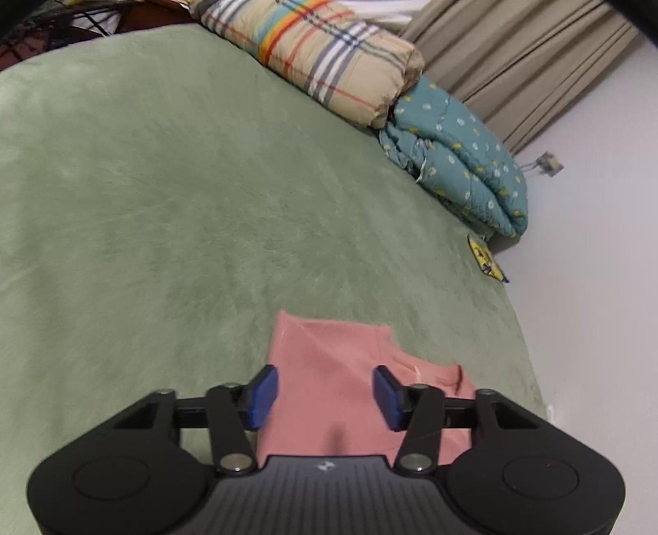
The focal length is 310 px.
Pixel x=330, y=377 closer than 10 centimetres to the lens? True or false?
false

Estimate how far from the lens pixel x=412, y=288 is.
Maybe 46.3 centimetres.

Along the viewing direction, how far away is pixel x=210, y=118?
Maybe 36.0 centimetres.

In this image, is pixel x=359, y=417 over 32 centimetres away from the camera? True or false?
false

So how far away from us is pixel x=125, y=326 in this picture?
About 17.2 centimetres from the camera.

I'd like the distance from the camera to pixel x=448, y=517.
Close to 4.3 centimetres.

